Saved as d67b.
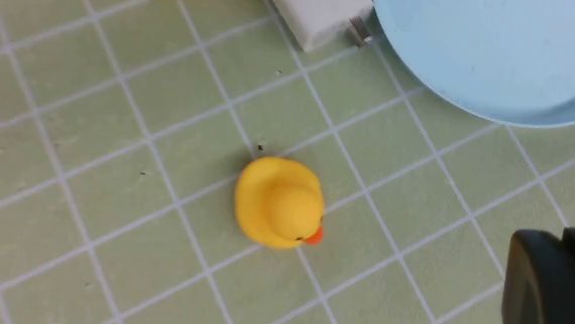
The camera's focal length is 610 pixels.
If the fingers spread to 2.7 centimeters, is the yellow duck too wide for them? Yes.
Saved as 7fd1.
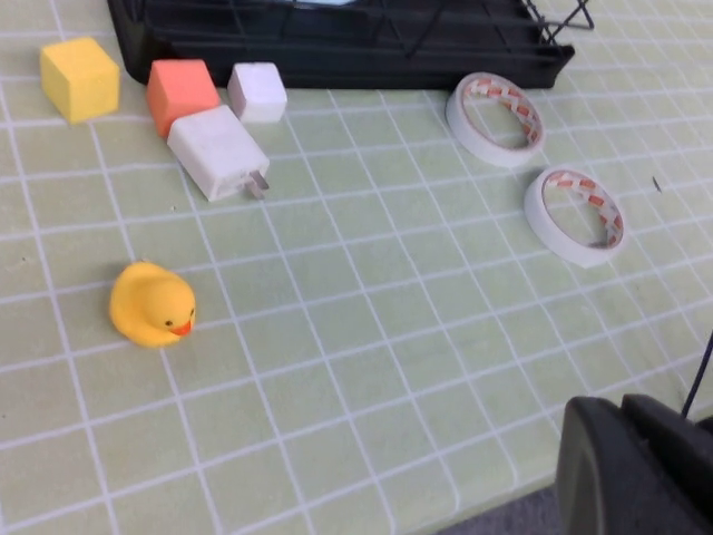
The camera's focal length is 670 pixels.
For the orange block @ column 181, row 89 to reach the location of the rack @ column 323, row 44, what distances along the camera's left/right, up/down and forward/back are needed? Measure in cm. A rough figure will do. right 9, up 6 and forward 9
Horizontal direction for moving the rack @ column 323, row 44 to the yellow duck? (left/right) left
